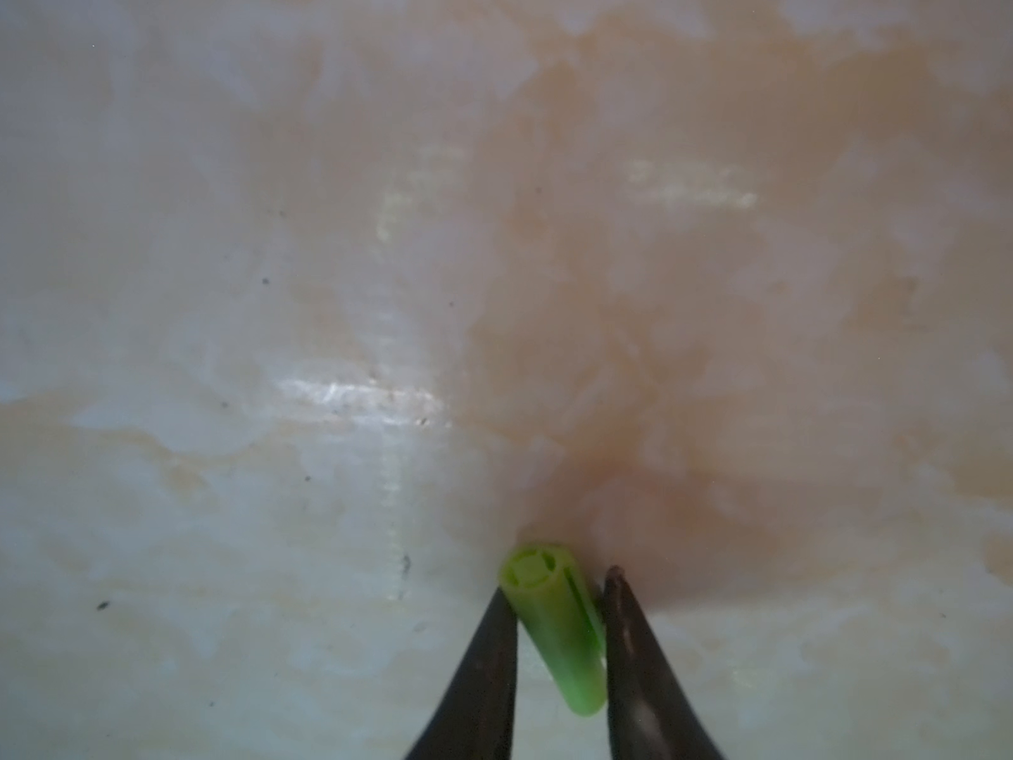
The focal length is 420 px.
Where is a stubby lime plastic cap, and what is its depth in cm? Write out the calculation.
Location: (543, 584)
Endpoints: (534, 643), (596, 608)
Apparent size = sqrt((596 - 534)^2 + (643 - 608)^2) = 71 px
Real size ≈ 1.5 cm
Depth = focal length * real size / apparent size = 420 * 1.5 / 71 = 8.9 cm
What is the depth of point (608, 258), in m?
0.066
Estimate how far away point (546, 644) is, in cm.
9.0
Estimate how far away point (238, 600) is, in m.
0.096
